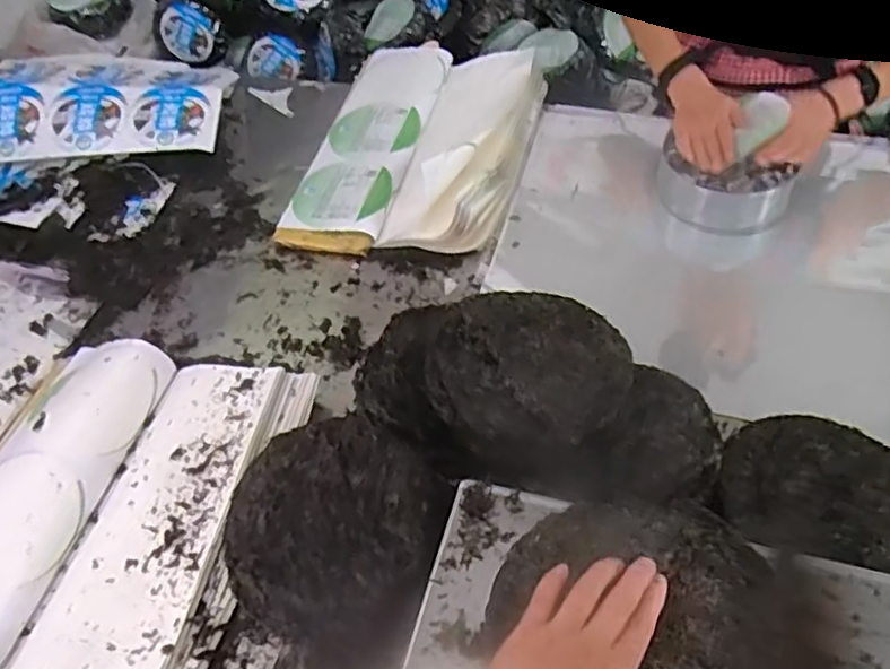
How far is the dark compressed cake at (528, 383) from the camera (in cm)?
75.7
